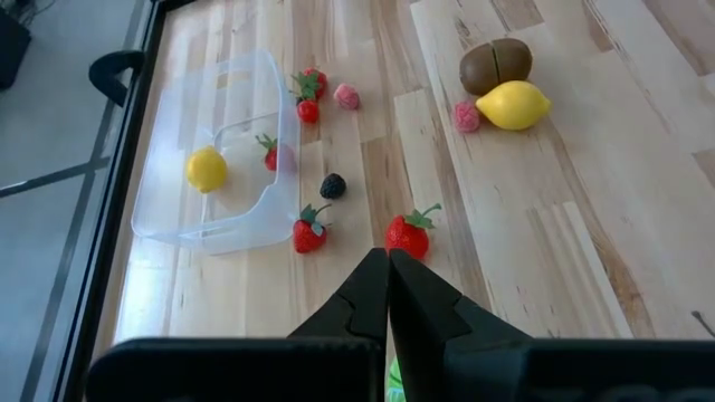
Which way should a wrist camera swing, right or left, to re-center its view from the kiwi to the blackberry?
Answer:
left
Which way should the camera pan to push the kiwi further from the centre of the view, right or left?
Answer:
left
